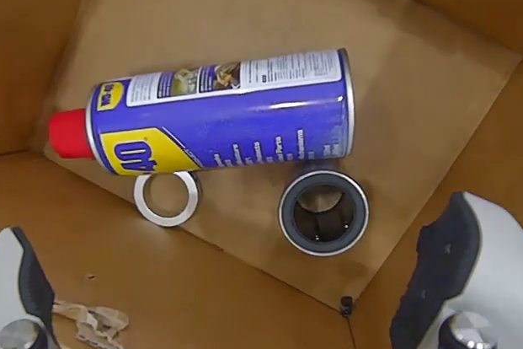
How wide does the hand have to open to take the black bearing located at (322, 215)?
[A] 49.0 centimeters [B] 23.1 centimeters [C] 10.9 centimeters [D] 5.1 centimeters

[D]

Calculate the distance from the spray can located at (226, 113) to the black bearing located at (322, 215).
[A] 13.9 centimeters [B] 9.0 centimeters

[B]

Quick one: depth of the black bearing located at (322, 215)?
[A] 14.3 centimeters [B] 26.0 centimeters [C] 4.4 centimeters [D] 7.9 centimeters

[B]

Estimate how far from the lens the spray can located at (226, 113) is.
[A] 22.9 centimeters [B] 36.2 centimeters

[A]

